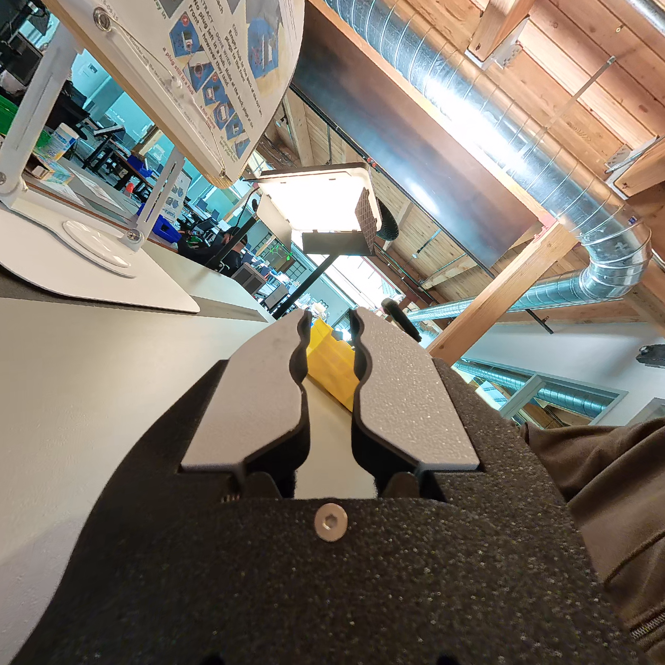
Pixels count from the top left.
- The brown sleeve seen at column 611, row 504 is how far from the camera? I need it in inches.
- about 12.0 inches
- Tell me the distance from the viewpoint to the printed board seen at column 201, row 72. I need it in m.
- about 0.290 meters
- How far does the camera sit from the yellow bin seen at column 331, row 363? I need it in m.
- about 0.594 meters
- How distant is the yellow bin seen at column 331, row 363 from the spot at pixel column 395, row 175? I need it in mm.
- about 2113 millimeters
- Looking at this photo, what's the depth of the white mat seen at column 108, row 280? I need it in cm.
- about 25.9 centimeters
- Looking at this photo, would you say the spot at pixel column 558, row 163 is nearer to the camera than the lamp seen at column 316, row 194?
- no
